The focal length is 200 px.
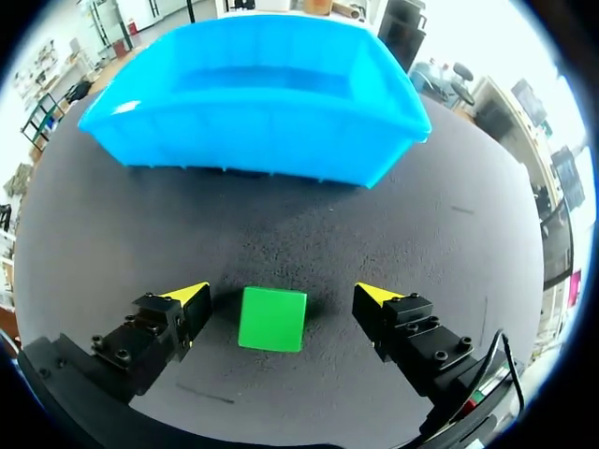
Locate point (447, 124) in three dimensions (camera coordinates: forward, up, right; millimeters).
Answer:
(181, 127, 215)

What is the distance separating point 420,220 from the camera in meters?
0.13

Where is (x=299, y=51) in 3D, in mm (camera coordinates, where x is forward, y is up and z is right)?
(159, 181, 11)

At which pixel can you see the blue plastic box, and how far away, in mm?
(254, 140), 102 mm

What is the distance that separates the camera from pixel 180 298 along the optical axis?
0.258 feet

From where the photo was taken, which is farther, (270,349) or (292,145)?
(292,145)

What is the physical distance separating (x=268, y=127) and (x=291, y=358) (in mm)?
130

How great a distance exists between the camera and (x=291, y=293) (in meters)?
0.09

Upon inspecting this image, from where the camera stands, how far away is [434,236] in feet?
0.42

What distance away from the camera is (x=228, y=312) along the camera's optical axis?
0.11 meters

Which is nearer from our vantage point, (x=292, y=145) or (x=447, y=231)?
(x=292, y=145)

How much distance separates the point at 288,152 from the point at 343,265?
0.08 m

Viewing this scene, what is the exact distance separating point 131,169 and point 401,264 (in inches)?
9.15

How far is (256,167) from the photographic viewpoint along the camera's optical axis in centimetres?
13.0

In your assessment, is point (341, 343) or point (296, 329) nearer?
point (296, 329)

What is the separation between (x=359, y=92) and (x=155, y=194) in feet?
0.64

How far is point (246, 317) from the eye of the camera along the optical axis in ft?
0.26

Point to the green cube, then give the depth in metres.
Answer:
(272, 319), 0.081 metres

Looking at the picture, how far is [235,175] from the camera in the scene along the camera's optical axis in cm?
13.5
